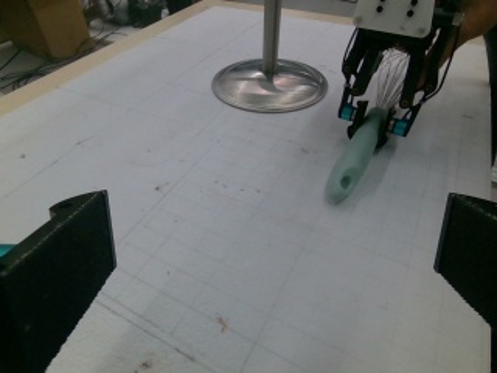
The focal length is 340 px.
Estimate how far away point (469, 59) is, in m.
0.49
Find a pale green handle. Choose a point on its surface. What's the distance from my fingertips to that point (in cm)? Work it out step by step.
Where the fingertips would meet: at (269, 208), depth ≈ 11.4 cm
Pale green handle: at (348, 168), depth ≈ 28.5 cm
Forward = object depth − fingertip depth = 28.5 − 11.4 = 17.1 cm
Right of the fingertips ≈ 8.2 cm
Down from the fingertips ≈ -2.3 cm
Straight-line distance = √(forward² + right² + down²) = √(17.1² + 8.2² + (-2.3)²) = 19.1 cm
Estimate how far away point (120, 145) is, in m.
0.35
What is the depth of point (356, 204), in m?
0.28
